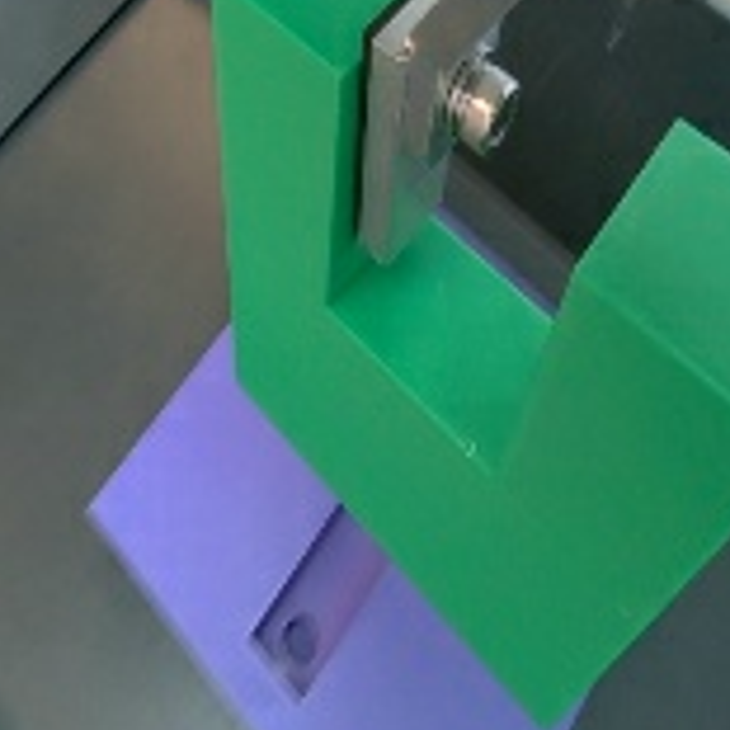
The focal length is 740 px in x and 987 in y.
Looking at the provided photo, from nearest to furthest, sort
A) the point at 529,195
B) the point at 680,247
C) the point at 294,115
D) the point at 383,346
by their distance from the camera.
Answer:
the point at 680,247, the point at 294,115, the point at 383,346, the point at 529,195

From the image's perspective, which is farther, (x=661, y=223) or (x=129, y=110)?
(x=129, y=110)

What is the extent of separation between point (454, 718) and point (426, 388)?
242mm

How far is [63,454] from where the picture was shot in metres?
0.44

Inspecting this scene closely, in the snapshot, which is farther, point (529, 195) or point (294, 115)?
point (529, 195)

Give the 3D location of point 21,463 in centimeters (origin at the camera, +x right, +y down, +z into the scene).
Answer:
(-21.3, 4.7, 43.8)

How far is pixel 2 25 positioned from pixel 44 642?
1.060 feet

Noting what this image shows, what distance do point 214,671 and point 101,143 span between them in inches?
11.79

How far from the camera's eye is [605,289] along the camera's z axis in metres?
0.10

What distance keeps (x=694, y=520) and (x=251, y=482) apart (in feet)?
0.97

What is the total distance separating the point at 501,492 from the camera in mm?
141

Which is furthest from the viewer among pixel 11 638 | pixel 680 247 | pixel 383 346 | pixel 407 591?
pixel 11 638

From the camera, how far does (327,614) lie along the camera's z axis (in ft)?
1.27

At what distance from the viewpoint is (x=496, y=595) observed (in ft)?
0.53

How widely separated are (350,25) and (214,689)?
1.137 feet

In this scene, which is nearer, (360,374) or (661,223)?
(661,223)

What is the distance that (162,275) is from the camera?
1.570 feet

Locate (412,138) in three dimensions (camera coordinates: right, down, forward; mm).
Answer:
(8, -28, 121)

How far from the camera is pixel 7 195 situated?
49.3 cm

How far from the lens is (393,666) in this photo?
1.184 ft

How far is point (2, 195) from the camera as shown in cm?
49.3

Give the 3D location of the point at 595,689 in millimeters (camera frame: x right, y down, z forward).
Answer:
(121, 129, 412)
